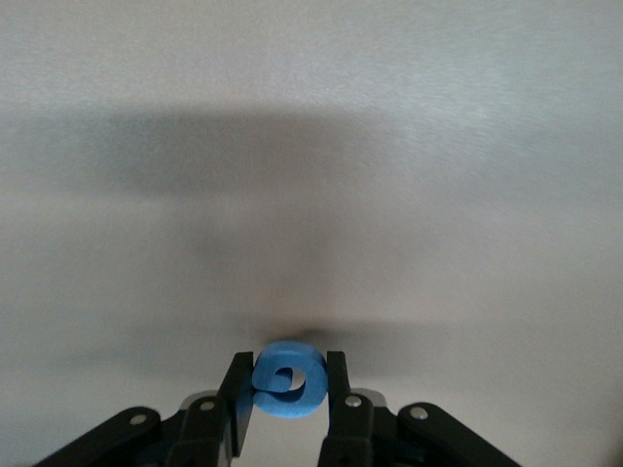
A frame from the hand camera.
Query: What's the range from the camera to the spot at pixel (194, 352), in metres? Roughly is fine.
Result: approximately 0.17 metres
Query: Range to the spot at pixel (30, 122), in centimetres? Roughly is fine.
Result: approximately 14 centimetres
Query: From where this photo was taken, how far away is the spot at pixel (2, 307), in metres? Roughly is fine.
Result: approximately 0.17 metres
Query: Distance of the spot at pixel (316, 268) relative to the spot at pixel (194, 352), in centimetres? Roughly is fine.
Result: approximately 7 centimetres
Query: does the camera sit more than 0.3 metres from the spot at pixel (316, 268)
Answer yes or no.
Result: no
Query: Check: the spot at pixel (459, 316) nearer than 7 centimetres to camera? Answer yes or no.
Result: no
